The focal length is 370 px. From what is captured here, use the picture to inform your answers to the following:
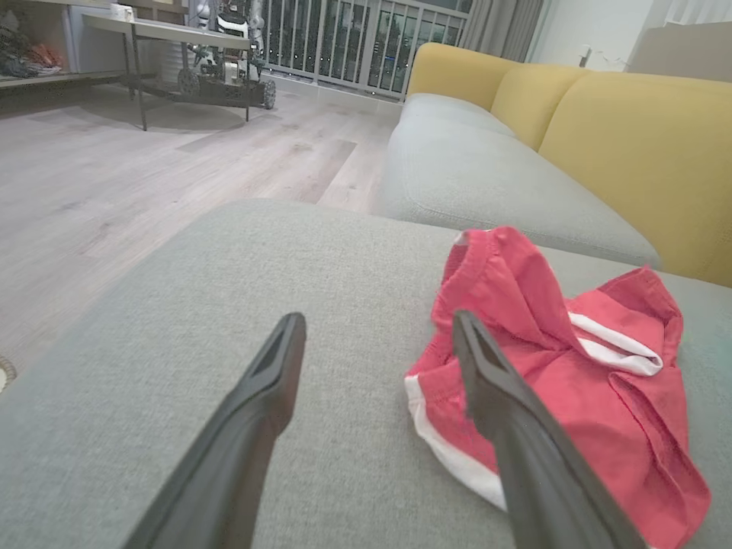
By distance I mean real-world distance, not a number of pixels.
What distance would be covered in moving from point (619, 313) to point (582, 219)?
48.8cm

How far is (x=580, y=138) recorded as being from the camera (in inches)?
50.84

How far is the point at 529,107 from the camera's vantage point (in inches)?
74.65

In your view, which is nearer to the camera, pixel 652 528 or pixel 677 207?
pixel 652 528

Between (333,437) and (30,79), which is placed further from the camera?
(30,79)

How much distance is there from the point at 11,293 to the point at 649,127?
1549 mm

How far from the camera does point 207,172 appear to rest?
62.06 inches

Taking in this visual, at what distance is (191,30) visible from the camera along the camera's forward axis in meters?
1.924

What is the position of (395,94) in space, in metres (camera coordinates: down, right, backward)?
(-1.872, 0.308, -3.940)

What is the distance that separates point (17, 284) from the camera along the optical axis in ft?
2.660

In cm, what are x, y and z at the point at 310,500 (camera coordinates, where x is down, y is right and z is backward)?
(11.7, -2.9, -18.7)

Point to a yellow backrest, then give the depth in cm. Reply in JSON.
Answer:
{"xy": [688, 152], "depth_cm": 77.2}

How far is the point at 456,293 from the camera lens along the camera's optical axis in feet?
0.856

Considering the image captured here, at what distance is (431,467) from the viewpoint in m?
0.209

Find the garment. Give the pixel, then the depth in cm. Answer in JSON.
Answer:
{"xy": [558, 366], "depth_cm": 25.5}

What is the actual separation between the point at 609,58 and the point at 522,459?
2.446 m

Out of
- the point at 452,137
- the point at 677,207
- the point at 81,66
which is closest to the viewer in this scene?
the point at 677,207

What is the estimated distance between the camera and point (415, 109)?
6.406 ft

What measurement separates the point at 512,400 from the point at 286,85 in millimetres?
4355
